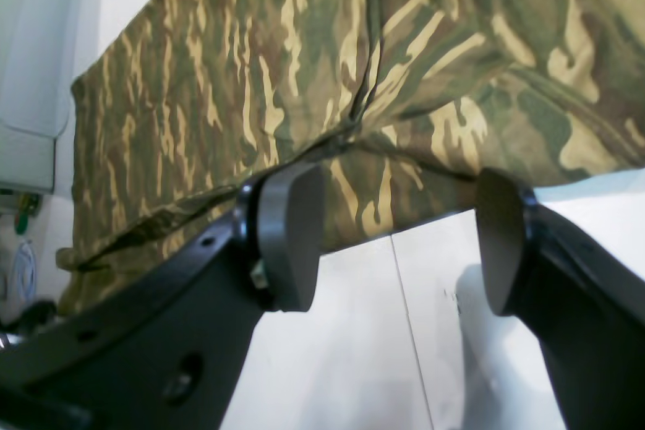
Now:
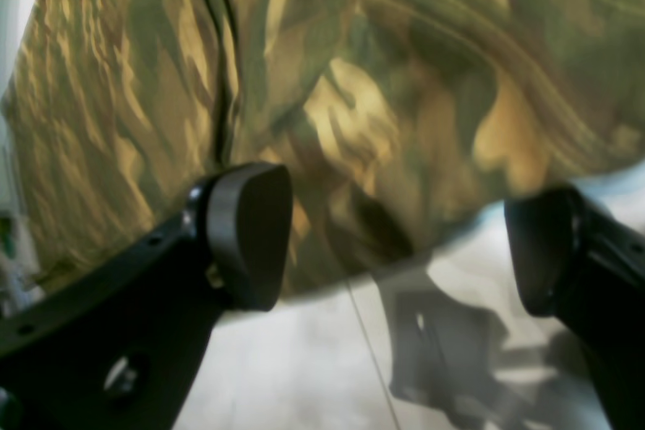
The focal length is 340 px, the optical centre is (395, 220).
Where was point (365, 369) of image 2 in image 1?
[405, 326]
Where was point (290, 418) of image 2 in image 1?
[330, 370]
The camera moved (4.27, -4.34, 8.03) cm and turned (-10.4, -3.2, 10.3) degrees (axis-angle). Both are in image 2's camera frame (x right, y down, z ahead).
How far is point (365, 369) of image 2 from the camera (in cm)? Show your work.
In image 1: (405, 326)
Lens distortion: small
Without the rotation = (405, 326) rotated by (10.4, 3.2, -10.3) degrees = (436, 257)
Shift in y = 257 - 369 = -112 px
Pixels from centre = 257 - 220 = 37 px
Depth = (focal length * move down - pixels from centre * move ahead) / shift = (340 * (-4.34) - 37 * 8.03) / (-112) = (-1475.6 - 297.11) / (-112) = -1772.71 / (-112) = 15.8 cm
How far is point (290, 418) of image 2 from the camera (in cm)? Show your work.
In image 1: (330, 370)
Lens distortion: small
Without the rotation = (330, 370) rotated by (10.4, 3.2, -10.3) degrees = (373, 307)
Shift in y = 307 - 418 = -111 px
Pixels from centre = 307 - 220 = 87 px
Depth = (focal length * move down - pixels from centre * move ahead) / shift = (340 * (-4.34) - 87 * 8.03) / (-111) = (-1475.6 - 698.61) / (-111) = -2174.21 / (-111) = 19.6 cm
